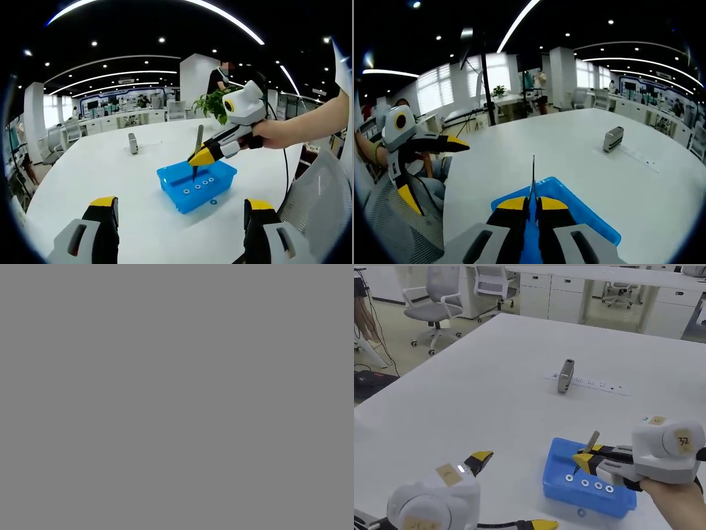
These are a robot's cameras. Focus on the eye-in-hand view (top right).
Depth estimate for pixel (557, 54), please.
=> Approx. 288.2 cm
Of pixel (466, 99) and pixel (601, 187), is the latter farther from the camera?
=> No
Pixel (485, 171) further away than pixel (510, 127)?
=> No
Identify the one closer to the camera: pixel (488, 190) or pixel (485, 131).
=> Pixel (488, 190)
